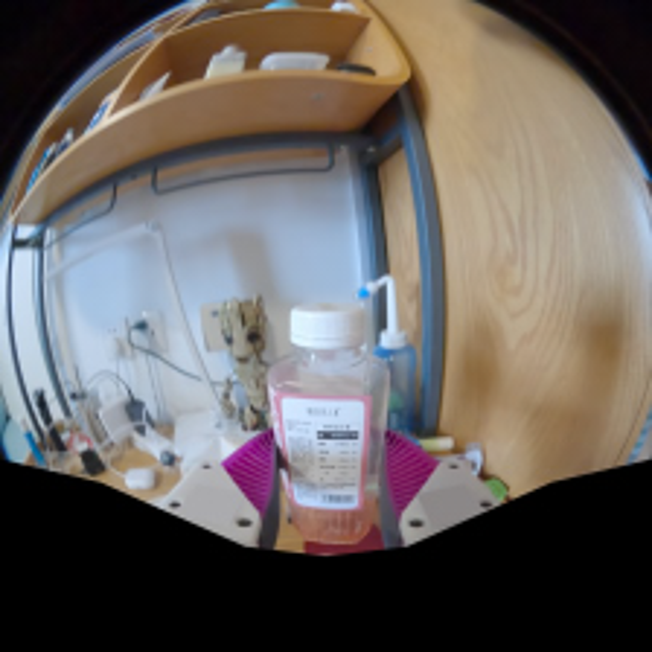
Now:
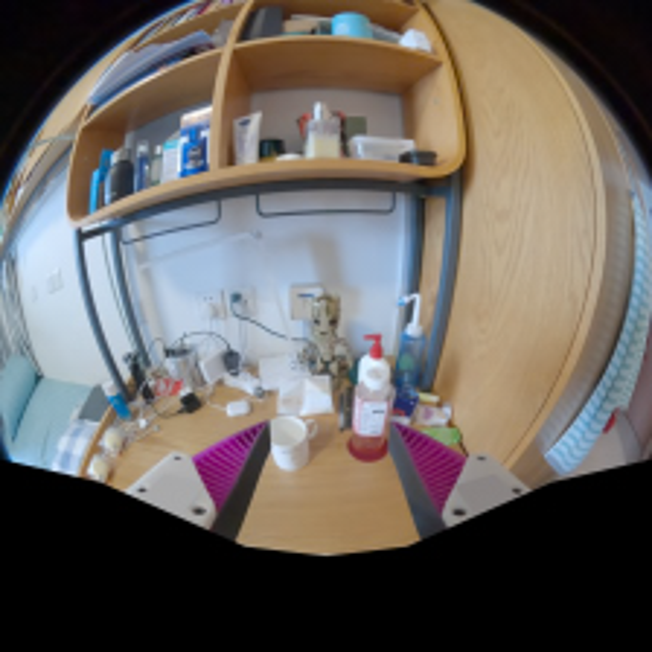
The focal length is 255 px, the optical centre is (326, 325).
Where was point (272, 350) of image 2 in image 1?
[194, 403]
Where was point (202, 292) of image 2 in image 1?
[107, 322]
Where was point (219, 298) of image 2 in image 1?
[124, 329]
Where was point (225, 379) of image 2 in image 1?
[134, 440]
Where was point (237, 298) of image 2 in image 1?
[142, 327]
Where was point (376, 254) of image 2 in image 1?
[323, 251]
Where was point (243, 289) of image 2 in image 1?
[148, 314]
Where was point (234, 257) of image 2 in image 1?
[139, 272]
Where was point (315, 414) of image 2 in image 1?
hidden
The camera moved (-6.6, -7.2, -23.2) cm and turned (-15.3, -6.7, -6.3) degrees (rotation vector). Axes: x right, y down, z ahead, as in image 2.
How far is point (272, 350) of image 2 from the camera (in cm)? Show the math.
Same point in image 1: (194, 403)
Lens distortion: too large to triangulate
Depth ≈ 74.5 cm
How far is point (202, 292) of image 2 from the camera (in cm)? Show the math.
Same point in image 1: (107, 322)
Lens distortion: too large to triangulate
Depth ≈ 64.6 cm
